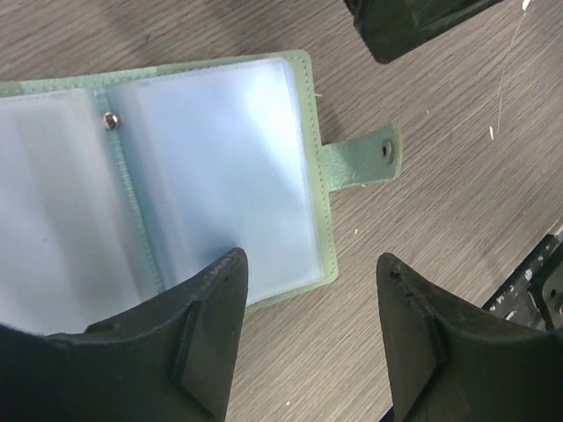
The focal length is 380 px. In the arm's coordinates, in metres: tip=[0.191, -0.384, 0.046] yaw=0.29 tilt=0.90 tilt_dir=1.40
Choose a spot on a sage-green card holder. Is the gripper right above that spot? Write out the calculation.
Sage-green card holder: pixel (123, 171)
Spot straight below the gripper: (290, 251)
Offset right in the picture ≈ -0.064 m
Offset up in the picture ≈ 0.035 m
Picture right, in the arm's axes = (cos(yaw), sin(yaw)) = (cos(0.29), sin(0.29)) = (0.958, 0.286)
Picture up, in the arm's axes = (-sin(yaw), cos(yaw)) = (-0.286, 0.958)
Move = offset right · picture right + offset up · picture up = -0.064 · (0.958, 0.286) + 0.035 · (-0.286, 0.958) = (-0.071, 0.015) m
Goal = tip + move = (0.191, -0.384) + (-0.071, 0.015) = (0.120, -0.369) m
Distance to move = √((-0.071)² + 0.015²) = 0.073 m
Lined up (within 0.02 m)? 0.073 ≥ 0.02, so no
